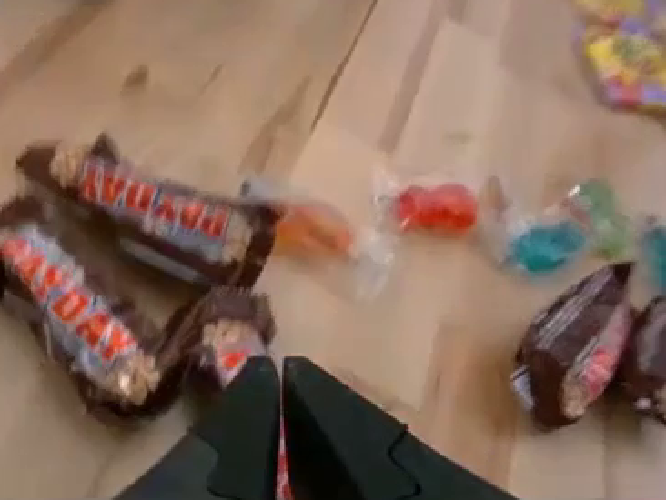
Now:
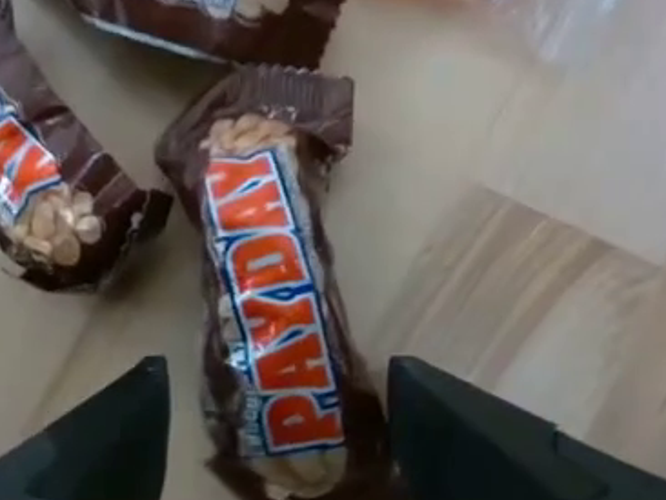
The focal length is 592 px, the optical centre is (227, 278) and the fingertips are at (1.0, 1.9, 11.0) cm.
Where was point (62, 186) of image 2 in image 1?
[139, 352]
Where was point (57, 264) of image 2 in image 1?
[131, 404]
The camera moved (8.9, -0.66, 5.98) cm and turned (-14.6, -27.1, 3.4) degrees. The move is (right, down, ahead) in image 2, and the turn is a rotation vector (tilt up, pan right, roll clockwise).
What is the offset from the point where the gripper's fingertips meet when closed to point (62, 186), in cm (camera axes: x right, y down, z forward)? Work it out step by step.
Match in image 1: (139, 352)
Lens distortion: small
Corrected for the turn = (139, 352) rotated by (14.6, 27.1, -3.4) degrees = (428, 194)
Parallax in x = 428 - 62 = 366 px
Pixels from centre = 428 - 227 = 201 px
Depth = (focal length * move right - pixels from centre * move ahead) / parallax = (592 * 8.9 - 201 * 5.98) / 366 = (5268.8 - 1201.98) / 366 = 4066.82 / 366 = 11.1 cm
Right of the camera = (x - centre x) * depth / focal length = (62 - 227) * 11.1 / 592 = -3.1 cm
Down from the camera = (y - centre y) * depth / focal length = (186 - 278) * 11.1 / 592 = -1.7 cm
From the fingertips = (right, down, depth) - fingertips = (-3.1, -1.7, 11.1) - (1.0, 1.9, 11.0) = (-4.1, -3.6, 0.1) cm
Between the fingers? no
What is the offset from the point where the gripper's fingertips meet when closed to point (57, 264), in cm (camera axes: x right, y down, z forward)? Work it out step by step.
Match in image 1: (131, 404)
Lens distortion: small
Corrected for the turn = (131, 404) rotated by (14.6, 27.1, -3.4) degrees = (422, 247)
Parallax in x = 422 - 57 = 365 px
Pixels from centre = 422 - 227 = 195 px
Depth = (focal length * move right - pixels from centre * move ahead) / parallax = (592 * 8.9 - 195 * 5.98) / 365 = (5268.8 - 1166.1) / 365 = 4102.7 / 365 = 11.2 cm
Right of the camera = (x - centre x) * depth / focal length = (57 - 227) * 11.2 / 592 = -3.2 cm
Down from the camera = (y - centre y) * depth / focal length = (264 - 278) * 11.2 / 592 = -0.3 cm
From the fingertips = (right, down, depth) - fingertips = (-3.2, -0.3, 11.2) - (1.0, 1.9, 11.0) = (-4.2, -2.2, 0.2) cm
Between the fingers? no
